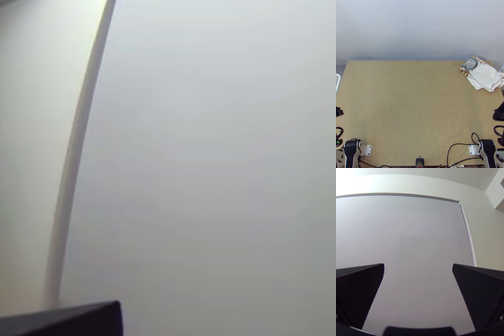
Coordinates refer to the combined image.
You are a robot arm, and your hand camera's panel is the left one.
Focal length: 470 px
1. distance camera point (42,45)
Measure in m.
1.157 m
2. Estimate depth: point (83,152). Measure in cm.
95.6 cm
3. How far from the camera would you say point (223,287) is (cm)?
71.1 cm
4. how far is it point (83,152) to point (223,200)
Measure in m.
0.340 m
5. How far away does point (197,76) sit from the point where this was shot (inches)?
35.1 in
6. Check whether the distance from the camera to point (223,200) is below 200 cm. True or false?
true
